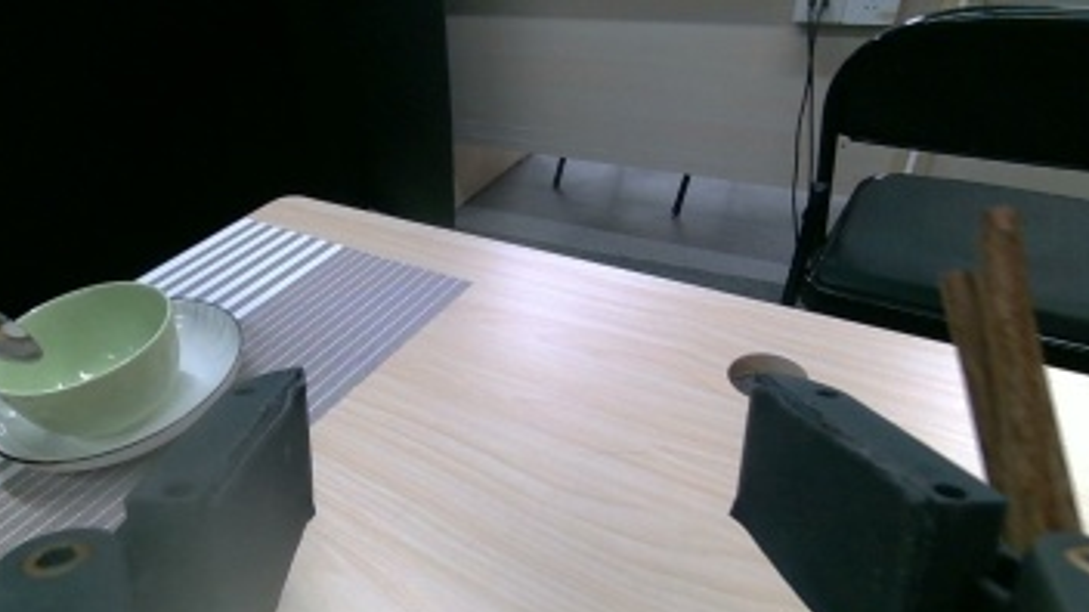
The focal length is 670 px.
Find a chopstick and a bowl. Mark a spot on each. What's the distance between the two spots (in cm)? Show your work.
Chopstick: pixel (988, 295), depth: about 15.2 cm
Bowl: pixel (88, 394), depth: about 40.2 cm
Gap in the image plane: about 34.8 cm
Depth gap = 40.2 - 15.2 = 25.0 cm
Straight-line distance = sqrt(gap in the image plane^2 + depth gap^2) = sqrt(34.8^2 + 25.0^2) = 42.8 cm
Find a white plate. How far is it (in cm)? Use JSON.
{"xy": [51, 452], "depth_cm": 42.9}
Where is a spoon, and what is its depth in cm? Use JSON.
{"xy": [1, 338], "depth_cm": 42.2}
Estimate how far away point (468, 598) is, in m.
0.340
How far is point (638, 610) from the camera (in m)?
0.324
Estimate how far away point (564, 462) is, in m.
0.403
